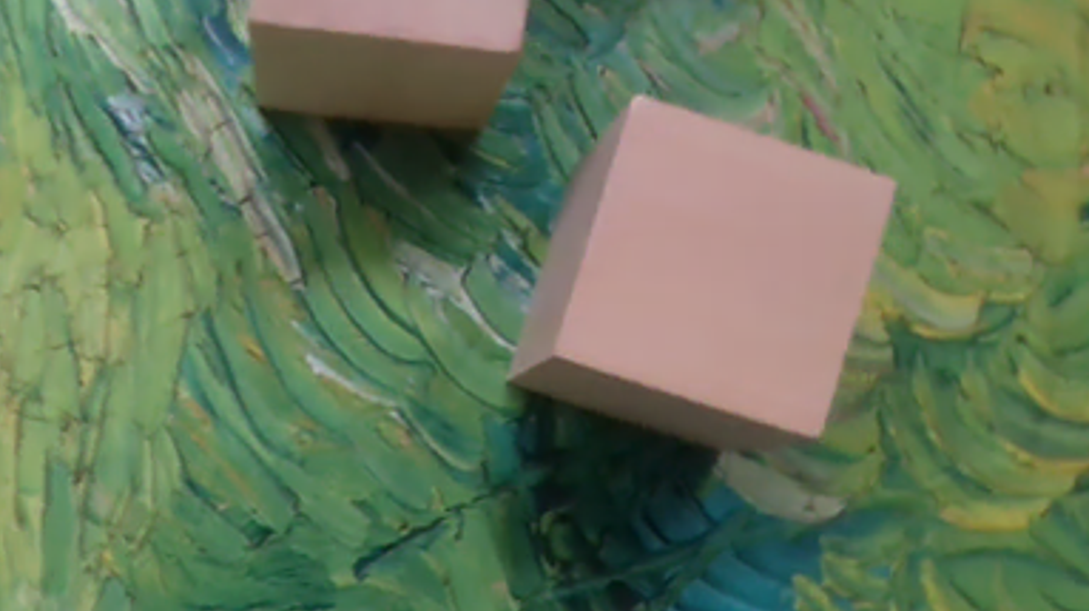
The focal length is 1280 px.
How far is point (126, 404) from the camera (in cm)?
32.1
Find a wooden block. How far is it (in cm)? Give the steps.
Location: (385, 44)
Edge pixels: (254, 46), (521, 46)
Apparent size = 521 - 254 = 267 px
True size ≈ 5.8 cm
Depth = focal length * true size / apparent size = 1280 * 5.8 / 267 = 27.8 cm
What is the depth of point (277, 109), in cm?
32.4
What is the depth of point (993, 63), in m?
0.340
